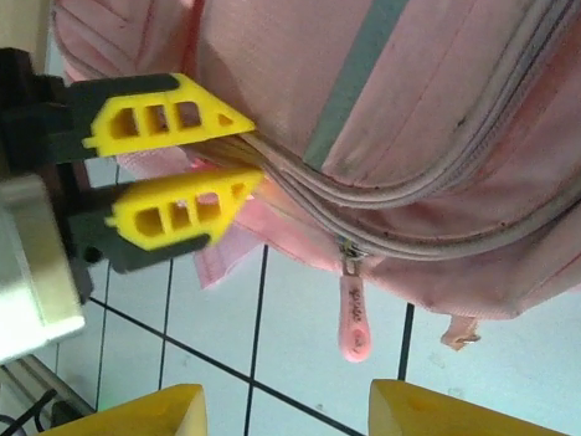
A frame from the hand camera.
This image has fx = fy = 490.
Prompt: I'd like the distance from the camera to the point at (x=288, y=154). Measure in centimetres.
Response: 18.5 cm

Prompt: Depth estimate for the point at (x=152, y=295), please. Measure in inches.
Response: 15.0 in

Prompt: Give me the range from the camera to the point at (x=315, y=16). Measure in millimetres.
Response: 174 mm

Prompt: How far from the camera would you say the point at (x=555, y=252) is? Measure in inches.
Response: 5.0 in

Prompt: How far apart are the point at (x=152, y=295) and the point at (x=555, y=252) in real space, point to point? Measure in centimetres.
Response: 31.4 cm

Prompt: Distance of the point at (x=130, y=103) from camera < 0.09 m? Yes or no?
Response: no

